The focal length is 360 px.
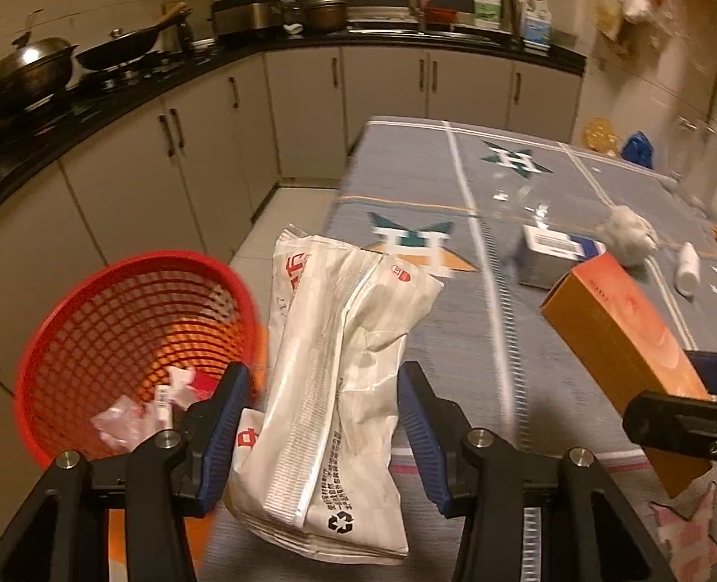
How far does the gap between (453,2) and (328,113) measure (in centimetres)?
105.0

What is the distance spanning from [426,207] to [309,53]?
136.0cm

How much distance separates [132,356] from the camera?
0.981 ft

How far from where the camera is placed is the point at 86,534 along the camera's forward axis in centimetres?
4.2

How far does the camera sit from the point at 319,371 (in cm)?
10.2

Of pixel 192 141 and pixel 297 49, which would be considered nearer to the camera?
pixel 192 141

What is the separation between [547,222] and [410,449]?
0.908ft

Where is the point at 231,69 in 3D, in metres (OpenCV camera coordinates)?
(-0.462, -0.833, 1.073)

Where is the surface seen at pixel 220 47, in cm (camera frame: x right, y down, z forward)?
(-58.2, -107.0, 118.8)

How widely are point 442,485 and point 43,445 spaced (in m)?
0.248

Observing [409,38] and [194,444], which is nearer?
[194,444]

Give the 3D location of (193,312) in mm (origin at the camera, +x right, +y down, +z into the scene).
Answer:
(-152, 21, 303)

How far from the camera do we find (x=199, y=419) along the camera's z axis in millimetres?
84

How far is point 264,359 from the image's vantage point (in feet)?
0.671

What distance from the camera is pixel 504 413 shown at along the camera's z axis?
0.184 m

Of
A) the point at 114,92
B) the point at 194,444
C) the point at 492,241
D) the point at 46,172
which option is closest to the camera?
the point at 194,444

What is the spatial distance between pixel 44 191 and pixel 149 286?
0.490 metres

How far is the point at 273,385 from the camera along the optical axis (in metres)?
0.095

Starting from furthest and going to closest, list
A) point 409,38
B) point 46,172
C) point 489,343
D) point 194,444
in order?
point 409,38 → point 46,172 → point 489,343 → point 194,444

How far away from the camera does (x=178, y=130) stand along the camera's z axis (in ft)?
2.849

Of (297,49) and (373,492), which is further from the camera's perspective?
(297,49)

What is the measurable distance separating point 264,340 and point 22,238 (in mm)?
613

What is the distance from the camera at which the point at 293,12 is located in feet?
4.820
